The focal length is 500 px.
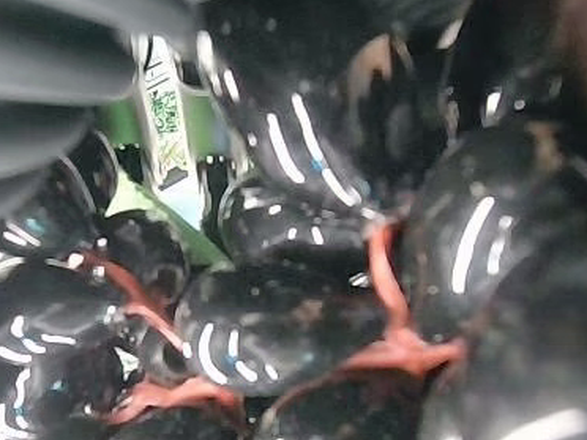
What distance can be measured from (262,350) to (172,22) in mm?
43

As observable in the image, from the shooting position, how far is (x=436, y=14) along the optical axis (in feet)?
0.248

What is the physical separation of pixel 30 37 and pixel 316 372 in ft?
0.170

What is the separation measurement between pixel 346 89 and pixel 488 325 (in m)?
0.033

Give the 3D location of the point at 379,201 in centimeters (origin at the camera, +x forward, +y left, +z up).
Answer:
(6.9, -1.1, 0.2)

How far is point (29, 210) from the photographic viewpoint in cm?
8.3

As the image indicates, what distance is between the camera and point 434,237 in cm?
6.0

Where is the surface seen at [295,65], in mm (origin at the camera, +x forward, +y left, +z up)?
(67, 0, 19)

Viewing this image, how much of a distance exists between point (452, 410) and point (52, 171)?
0.073 metres

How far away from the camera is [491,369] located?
0.053 meters

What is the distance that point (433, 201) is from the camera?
6.1 centimetres

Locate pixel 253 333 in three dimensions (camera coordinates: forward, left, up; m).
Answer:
(0.067, 0.005, -0.016)

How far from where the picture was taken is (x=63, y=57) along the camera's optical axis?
0.054 metres

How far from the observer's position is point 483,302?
0.189ft

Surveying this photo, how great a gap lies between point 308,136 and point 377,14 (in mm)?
18

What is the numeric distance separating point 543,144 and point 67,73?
0.051m

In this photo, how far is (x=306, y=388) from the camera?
0.218ft

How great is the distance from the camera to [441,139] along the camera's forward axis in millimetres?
71
